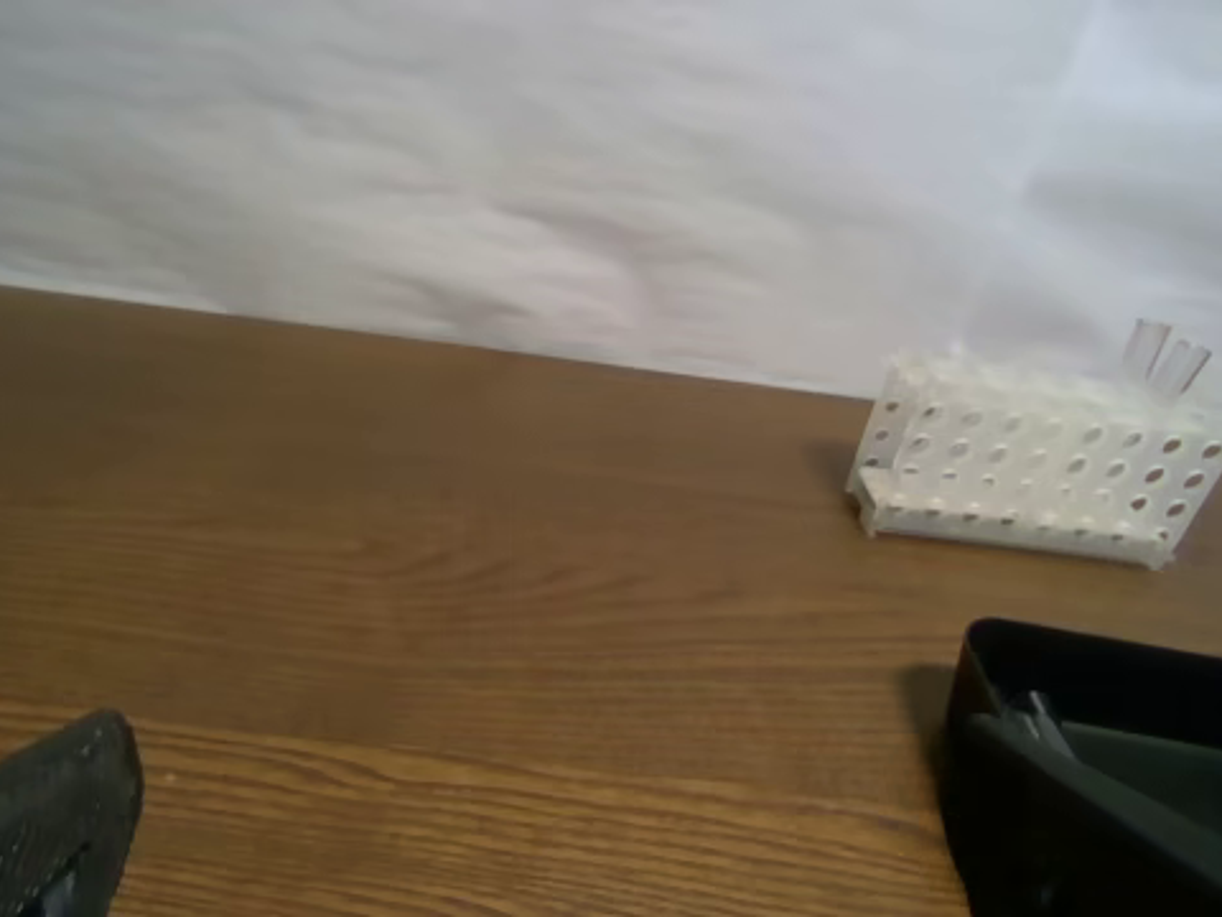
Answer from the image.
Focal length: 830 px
longest extent of the white perforated plastic rack: 7.5 in
depth of the plain white backdrop sheet seen at (737,189): 22.8 in
the white perforated plastic rack aperture needed: 3.9 in
